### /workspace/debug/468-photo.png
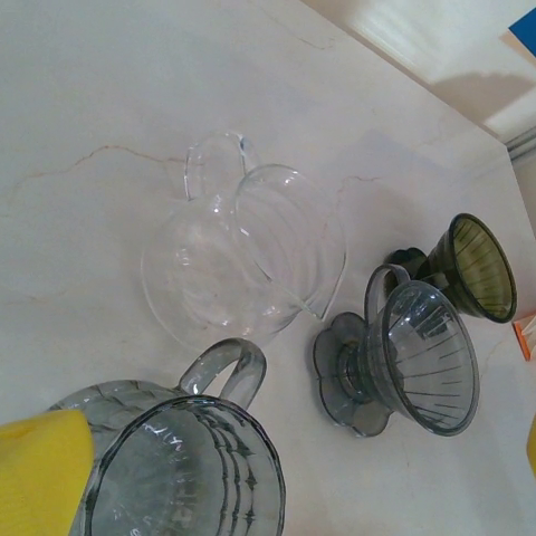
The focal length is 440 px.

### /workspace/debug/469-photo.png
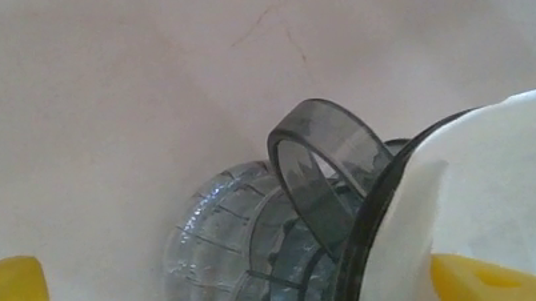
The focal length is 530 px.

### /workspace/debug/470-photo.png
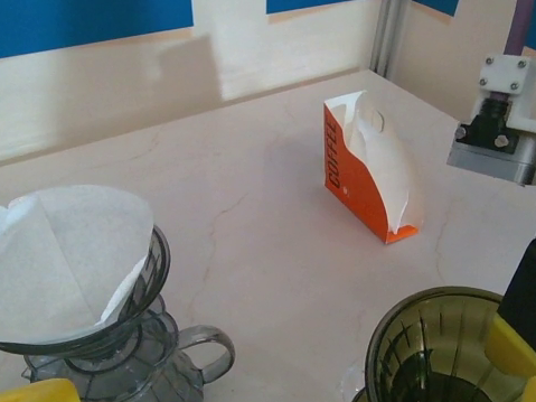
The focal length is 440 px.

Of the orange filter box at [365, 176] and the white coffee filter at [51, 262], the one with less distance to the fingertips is the white coffee filter.
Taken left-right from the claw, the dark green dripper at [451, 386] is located 8.5 cm right.
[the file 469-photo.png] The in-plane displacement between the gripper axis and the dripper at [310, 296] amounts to 2.6 cm right and 6.3 cm down.
